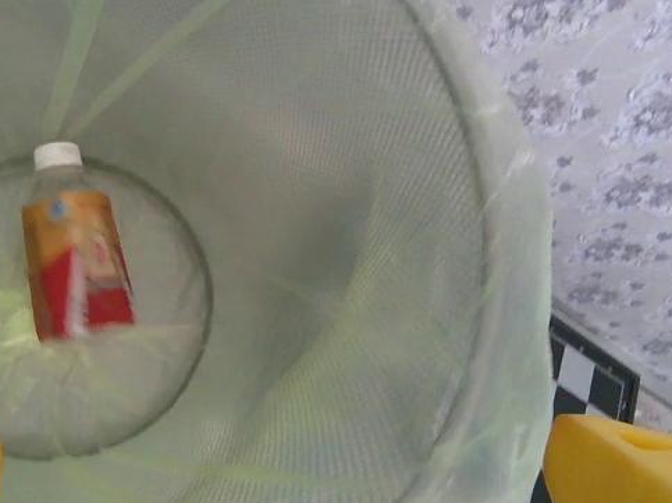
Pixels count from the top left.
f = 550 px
Counting only the direction the gripper points, the bin at (465, 327) is ahead of the jaw tips by 8 cm.
In the photo, the bin at (465, 327) is found to the right of the gripper.
